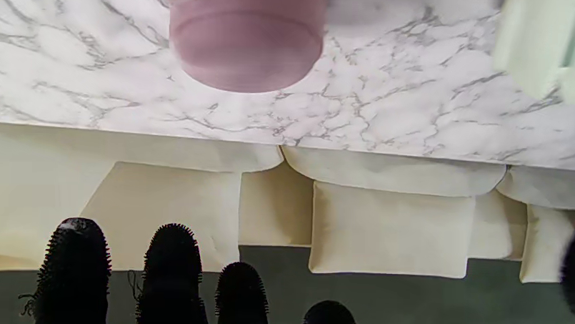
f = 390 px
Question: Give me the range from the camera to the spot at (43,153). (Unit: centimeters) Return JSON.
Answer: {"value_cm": 45.7}

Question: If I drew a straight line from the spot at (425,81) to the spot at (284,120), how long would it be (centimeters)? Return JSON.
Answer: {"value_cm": 13.5}

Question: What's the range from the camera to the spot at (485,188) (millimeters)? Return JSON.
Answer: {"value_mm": 742}

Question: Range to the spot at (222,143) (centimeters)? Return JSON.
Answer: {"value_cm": 56.8}

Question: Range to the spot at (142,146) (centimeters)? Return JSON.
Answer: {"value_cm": 51.3}

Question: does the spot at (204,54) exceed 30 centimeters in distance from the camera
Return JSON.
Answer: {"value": false}

